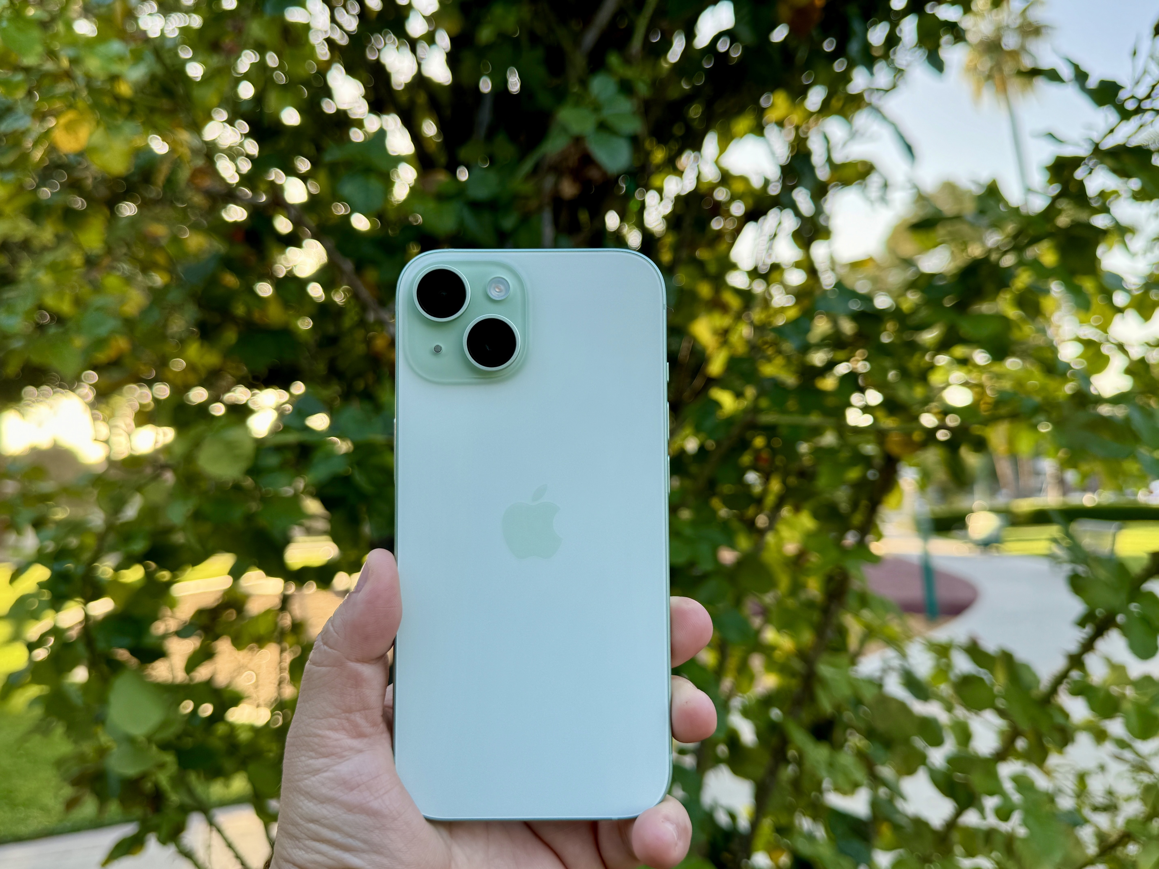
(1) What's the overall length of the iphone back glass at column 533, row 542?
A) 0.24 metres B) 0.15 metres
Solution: B
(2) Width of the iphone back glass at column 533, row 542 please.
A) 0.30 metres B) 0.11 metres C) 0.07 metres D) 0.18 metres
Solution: C
